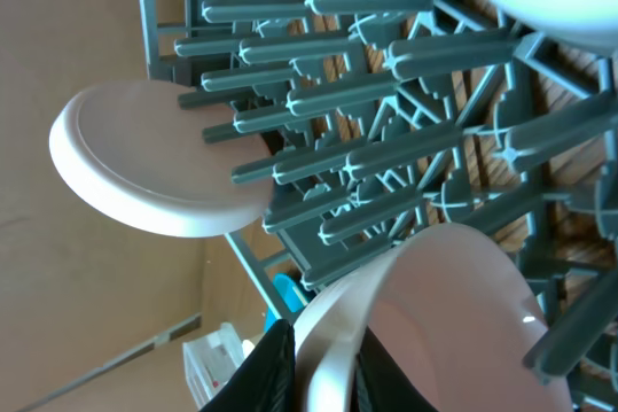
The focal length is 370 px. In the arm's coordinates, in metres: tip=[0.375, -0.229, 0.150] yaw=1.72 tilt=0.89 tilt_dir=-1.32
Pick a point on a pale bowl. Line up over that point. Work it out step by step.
Pale bowl: at (450, 300)
Where the gripper would land: (565, 182)
Offset right in the picture ≈ -0.001 m
Offset up in the picture ≈ -0.026 m
Picture right, in the arm's axes = (cos(yaw), sin(yaw)) = (cos(1.72), sin(1.72)) = (-0.149, 0.989)
Picture up, in the arm's axes = (-sin(yaw), cos(yaw)) = (-0.989, -0.149)
Move = offset right × picture right + offset up × picture up = -0.001 × (-0.149, 0.989) + (-0.026) × (-0.989, -0.149) = (0.026, 0.003) m
New position = tip + move = (0.375, -0.229) + (0.026, 0.003) = (0.401, -0.226) m
Distance to move = √(0.026² + 0.003²) = 0.026 m
Already lined up (within 0.02 m)? 0.026 ≥ 0.02, so no
